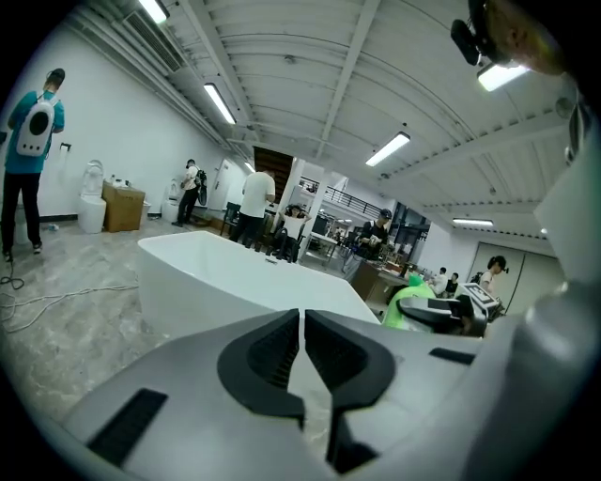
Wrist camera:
bathtub position in the image ... (215, 273)
point (309, 262) depth (from camera) ... 3.7m
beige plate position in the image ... no beige plate in this image
